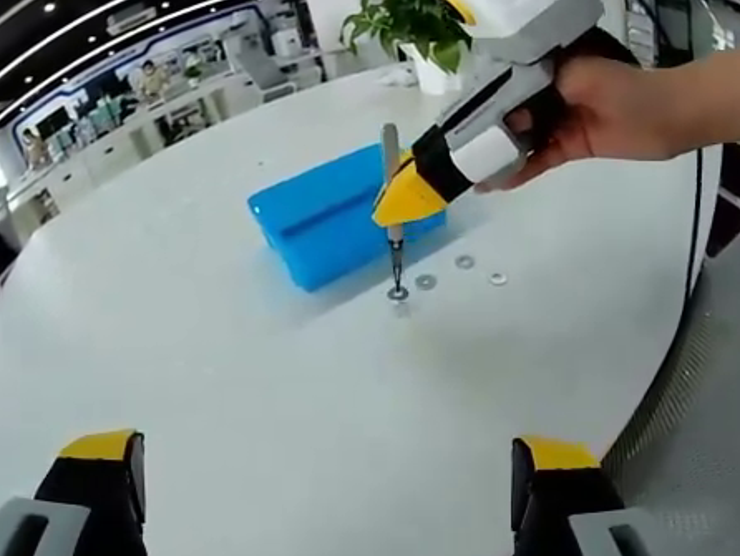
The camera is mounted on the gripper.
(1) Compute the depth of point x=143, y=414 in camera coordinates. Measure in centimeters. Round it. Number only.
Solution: 22
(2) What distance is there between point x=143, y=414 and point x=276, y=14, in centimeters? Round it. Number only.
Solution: 526
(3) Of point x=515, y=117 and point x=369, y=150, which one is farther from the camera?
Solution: point x=369, y=150
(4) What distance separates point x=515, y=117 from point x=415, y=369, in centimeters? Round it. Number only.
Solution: 16
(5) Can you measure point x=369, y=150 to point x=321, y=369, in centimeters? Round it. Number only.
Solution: 25
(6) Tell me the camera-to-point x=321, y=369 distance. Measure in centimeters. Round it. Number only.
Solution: 24
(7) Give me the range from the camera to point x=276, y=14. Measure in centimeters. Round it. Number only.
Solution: 372
